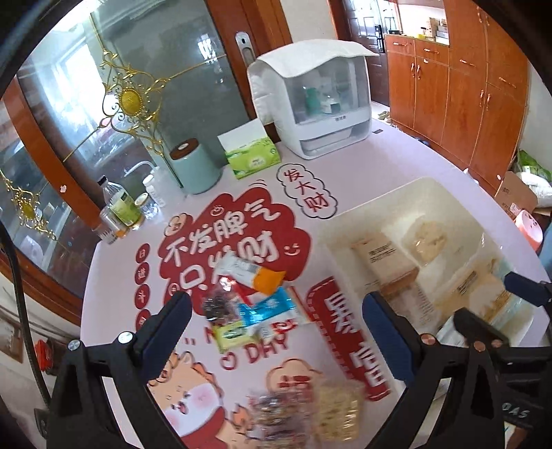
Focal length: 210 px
Query: Depth of the blue packet located at <272, 307> from the viewer? Use mm.
Result: 285 millimeters
Query: distance from the mint canister located at <194, 165> to the spot at pixel <331, 373>? Use mm.
Result: 533 millimeters
Query: Which is closer to where the photo was taken from, the green tissue box located at <249, 155> or the white lidded cabinet located at <317, 100>?
Result: the white lidded cabinet
Query: Which has the larger distance to the camera, the mint canister located at <194, 165> or the orange-and-white packet located at <255, 272>?
Result: the mint canister
Query: I'd like the distance from the camera to the spot at pixel <173, 179>. Use mm.
Result: 530 millimeters
